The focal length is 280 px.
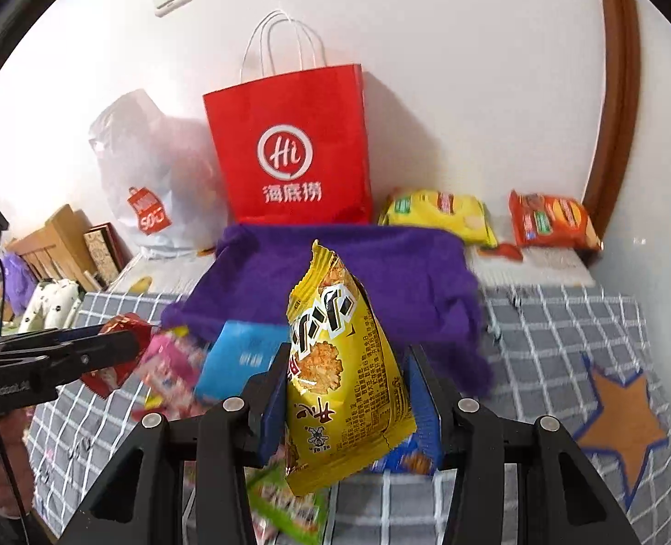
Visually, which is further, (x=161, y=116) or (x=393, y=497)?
(x=161, y=116)

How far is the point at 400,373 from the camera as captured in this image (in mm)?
102

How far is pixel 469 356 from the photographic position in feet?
0.775

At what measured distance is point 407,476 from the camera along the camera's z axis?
184 millimetres

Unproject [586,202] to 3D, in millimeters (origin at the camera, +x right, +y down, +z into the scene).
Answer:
(516, -150, 403)

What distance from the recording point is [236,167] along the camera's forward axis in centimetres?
40.6

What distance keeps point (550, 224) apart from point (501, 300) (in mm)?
214

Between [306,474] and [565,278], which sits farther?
[565,278]

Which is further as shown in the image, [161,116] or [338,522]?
[161,116]

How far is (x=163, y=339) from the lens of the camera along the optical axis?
0.846 feet

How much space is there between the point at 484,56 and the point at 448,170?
224 mm

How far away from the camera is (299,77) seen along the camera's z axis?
0.302m

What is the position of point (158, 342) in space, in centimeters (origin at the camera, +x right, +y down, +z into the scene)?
(-19.0, 7.2, 25.4)

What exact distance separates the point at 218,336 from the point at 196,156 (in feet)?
1.071

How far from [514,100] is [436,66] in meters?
0.147

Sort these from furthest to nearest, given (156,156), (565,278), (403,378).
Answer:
(156,156), (565,278), (403,378)

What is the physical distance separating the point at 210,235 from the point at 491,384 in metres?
0.486

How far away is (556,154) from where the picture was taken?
37.7 cm

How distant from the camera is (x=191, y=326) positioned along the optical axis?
0.996 ft

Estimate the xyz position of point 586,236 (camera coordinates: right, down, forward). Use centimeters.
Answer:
(44.9, -6.8, 36.0)

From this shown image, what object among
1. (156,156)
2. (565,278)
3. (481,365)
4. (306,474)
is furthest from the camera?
(156,156)

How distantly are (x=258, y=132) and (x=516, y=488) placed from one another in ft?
1.680

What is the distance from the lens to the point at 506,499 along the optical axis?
0.474ft
